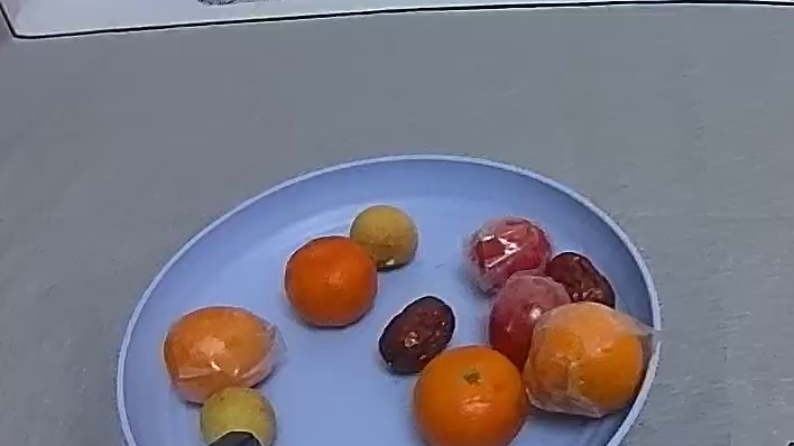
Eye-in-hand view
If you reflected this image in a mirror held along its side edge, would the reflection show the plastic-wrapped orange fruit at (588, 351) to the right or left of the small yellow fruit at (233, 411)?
Left
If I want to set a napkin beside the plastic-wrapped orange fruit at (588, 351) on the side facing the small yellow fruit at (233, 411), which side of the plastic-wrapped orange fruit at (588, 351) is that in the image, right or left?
Left
